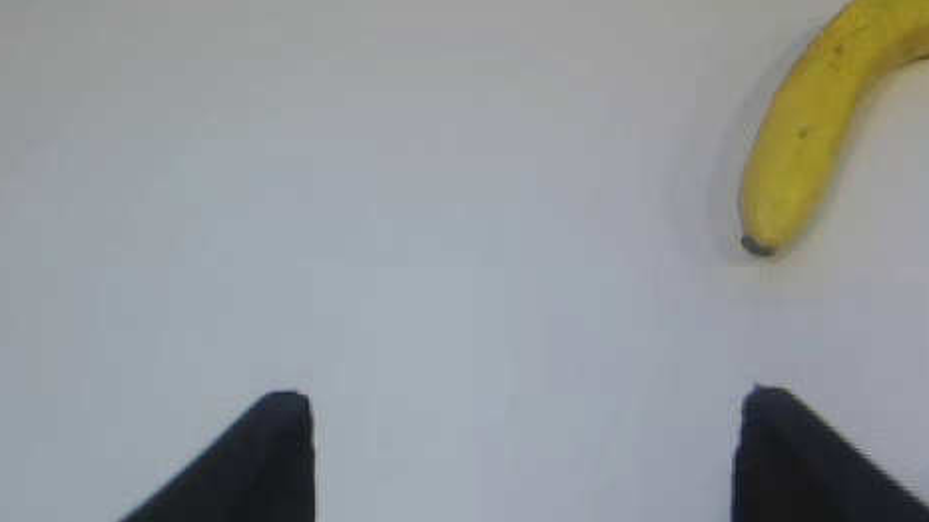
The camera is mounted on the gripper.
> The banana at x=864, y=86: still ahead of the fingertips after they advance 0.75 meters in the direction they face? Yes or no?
no
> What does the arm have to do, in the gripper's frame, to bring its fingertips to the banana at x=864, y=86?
It's 150 millimeters right, 32 millimeters down and 312 millimeters forward.
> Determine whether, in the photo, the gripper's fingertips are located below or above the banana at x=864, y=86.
In the photo, the gripper's fingertips are below the banana at x=864, y=86.
